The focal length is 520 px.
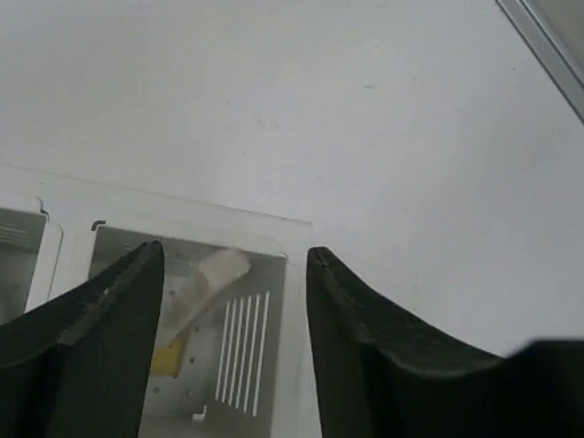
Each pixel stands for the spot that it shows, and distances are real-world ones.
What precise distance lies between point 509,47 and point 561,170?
0.118 m

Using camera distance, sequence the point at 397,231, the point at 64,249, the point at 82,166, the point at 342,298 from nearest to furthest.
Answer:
1. the point at 342,298
2. the point at 64,249
3. the point at 82,166
4. the point at 397,231

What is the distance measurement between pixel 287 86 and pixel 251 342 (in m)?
0.216

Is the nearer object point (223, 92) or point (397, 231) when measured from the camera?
point (223, 92)

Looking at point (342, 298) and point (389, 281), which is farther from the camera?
point (389, 281)

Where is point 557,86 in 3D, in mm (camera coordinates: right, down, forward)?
(251, -126, 506)

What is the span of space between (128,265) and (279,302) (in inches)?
3.68

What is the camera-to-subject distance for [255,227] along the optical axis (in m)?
0.205

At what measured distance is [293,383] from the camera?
7.79 inches

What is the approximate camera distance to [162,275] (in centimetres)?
14.9

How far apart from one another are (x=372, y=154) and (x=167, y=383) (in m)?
0.216

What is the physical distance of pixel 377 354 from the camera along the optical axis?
0.246 feet

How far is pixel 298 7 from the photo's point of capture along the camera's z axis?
0.397 m

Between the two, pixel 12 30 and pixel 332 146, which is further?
pixel 332 146

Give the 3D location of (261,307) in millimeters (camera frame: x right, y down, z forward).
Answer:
(-13, 37, 221)

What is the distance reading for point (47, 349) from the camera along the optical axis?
7.3cm

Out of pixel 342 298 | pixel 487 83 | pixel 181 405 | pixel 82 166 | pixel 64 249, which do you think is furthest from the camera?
pixel 487 83

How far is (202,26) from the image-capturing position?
1.188 feet

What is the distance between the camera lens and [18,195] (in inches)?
6.84

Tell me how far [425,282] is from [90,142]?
249 millimetres

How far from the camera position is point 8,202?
172mm

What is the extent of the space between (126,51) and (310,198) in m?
0.160

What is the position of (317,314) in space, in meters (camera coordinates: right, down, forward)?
(0.006, 0.022, 0.125)
